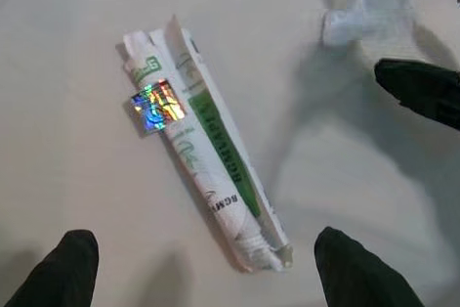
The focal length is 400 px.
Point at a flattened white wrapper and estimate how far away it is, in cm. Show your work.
Location: (201, 142)
Edge pixels: (139, 31), (261, 270)
Size in the image = sqrt((261 - 139)**2 + (270 - 31)**2) = 268 px
Real size ~ 13.6 cm
Depth = focal length * real size / size in the image = 400 * 13.6 / 268 = 20.3 cm
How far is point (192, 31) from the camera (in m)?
0.215
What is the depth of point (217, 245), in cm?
18.2
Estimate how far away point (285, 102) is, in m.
0.213
